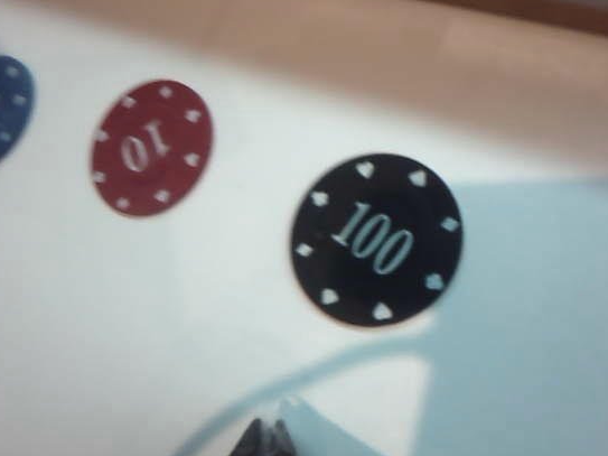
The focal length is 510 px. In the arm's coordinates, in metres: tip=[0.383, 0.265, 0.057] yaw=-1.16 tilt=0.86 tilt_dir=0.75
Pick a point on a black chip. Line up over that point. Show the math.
Black chip: pixel (377, 234)
Where the gripper would land: (300, 412)
Gap right in the image ≈ 0.018 m
Gap up in the image ≈ 0.037 m
Image right, in the arm's axes = (cos(yaw), sin(yaw)) = (cos(-1.16), sin(-1.16)) = (0.399, -0.917)
Image up, in the arm's axes = (-sin(yaw), cos(yaw)) = (0.917, 0.399)
Move = gap right × image right + gap up × image up = 0.018 × (0.399, -0.917) + 0.037 × (0.917, 0.399) = (0.041, -0.002) m
New position = tip + move = (0.383, 0.265) + (0.041, -0.002) = (0.424, 0.263) m
Distance to move = √(0.041² + (-0.002)²) = 0.041 m
Lined up to begin with (within 0.02 m)? 0.041 ≥ 0.02, so no
